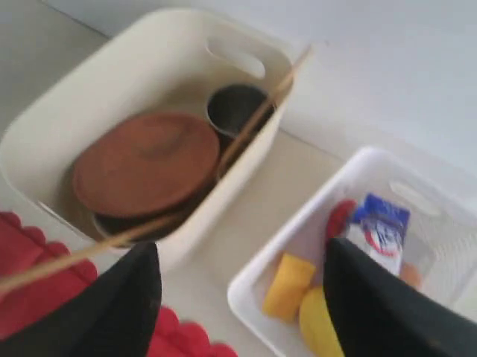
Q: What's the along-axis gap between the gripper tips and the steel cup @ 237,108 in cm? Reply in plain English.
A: 29.6 centimeters from the fingertips.
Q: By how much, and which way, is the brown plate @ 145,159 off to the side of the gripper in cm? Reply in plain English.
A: Probably 9.3 centimeters left.
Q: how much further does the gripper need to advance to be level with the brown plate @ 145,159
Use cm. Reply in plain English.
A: 25.7 centimeters forward.
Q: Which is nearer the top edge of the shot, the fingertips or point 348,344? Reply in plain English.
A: The fingertips are closer to the top edge than point 348,344.
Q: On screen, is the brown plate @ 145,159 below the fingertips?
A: No.
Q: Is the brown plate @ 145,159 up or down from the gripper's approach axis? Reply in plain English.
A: It's down.
